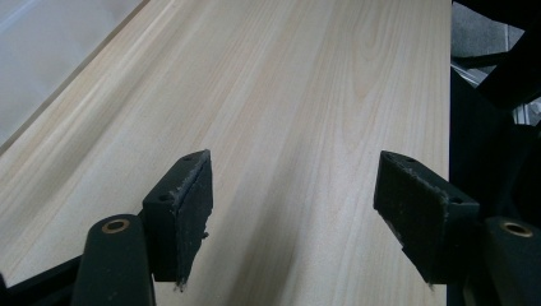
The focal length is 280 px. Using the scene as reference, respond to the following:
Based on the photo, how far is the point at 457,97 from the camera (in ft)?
0.951

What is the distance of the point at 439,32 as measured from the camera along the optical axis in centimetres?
23.7

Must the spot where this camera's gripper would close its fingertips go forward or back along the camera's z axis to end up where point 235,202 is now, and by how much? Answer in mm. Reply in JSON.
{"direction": "forward", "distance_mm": 24}

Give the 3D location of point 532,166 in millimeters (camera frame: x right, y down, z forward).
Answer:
(232, 12, 244)

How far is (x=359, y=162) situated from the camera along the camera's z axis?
6.44 inches

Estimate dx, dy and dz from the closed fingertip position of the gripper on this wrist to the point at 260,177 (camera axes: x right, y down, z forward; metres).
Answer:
(-0.015, 0.005, 0.032)

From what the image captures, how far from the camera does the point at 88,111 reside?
140 millimetres

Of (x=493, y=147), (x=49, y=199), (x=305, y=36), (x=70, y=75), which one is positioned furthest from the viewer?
(x=493, y=147)

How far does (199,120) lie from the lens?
0.497 feet

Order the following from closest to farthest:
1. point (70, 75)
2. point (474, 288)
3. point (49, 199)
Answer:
point (474, 288) < point (49, 199) < point (70, 75)

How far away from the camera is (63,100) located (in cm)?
13.9

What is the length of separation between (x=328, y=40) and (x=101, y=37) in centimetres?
14.6

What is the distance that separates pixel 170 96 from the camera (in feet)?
0.505

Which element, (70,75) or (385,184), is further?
(70,75)

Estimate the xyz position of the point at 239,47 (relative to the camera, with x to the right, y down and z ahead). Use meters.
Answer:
(-0.020, -0.069, 0.180)

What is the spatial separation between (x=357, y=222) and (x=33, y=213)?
0.494 ft

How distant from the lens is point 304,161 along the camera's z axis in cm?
15.6

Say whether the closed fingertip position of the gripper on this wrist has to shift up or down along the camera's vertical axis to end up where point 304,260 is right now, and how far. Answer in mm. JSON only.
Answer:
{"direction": "down", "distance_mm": 44}

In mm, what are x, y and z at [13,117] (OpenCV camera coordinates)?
(-110, -15, 117)

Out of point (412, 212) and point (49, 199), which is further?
point (49, 199)

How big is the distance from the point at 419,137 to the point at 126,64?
0.186 m

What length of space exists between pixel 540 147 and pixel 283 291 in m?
0.284

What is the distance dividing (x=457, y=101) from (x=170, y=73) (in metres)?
0.284

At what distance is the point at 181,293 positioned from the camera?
0.116m

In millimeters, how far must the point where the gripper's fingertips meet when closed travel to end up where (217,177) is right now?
46

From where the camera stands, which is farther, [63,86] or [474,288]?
[63,86]
